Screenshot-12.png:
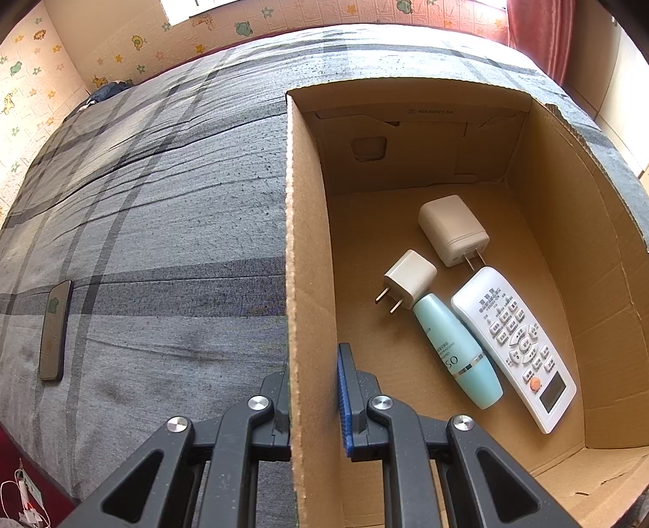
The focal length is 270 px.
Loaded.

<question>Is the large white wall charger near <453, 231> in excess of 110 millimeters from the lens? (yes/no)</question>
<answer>yes</answer>
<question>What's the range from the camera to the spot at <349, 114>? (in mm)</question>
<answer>182 millimeters</answer>
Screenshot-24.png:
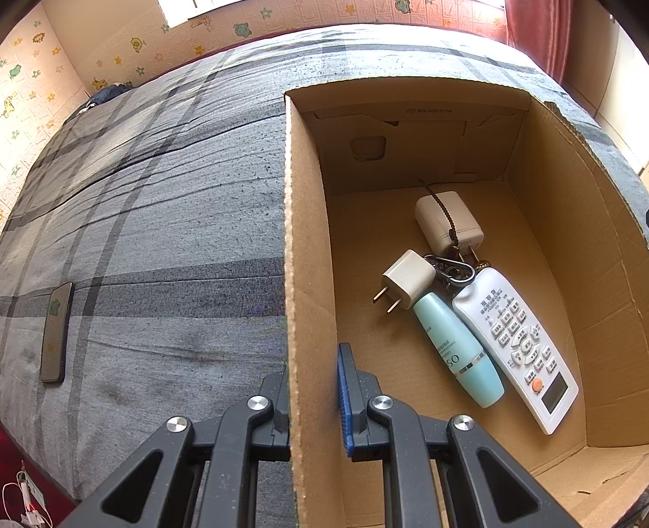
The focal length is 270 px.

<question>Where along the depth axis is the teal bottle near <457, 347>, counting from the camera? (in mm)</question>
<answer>146 millimeters</answer>
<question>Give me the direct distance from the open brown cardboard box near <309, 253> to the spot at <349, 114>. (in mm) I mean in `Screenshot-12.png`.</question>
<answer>136 millimeters</answer>
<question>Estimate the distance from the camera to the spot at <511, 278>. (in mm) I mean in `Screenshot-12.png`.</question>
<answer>186 millimeters</answer>
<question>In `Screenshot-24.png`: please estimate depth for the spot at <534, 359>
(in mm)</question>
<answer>133 millimeters</answer>
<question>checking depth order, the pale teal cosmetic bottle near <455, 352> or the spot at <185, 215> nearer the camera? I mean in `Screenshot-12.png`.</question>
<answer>the pale teal cosmetic bottle near <455, 352></answer>
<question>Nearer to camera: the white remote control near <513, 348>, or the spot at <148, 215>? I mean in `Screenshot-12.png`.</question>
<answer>the white remote control near <513, 348></answer>
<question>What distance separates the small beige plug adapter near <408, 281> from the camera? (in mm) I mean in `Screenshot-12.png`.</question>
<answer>172 millimeters</answer>
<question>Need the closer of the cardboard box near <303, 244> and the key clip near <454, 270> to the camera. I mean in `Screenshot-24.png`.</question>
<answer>the cardboard box</answer>
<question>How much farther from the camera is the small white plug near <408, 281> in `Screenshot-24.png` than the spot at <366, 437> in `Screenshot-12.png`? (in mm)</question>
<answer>106 millimeters</answer>
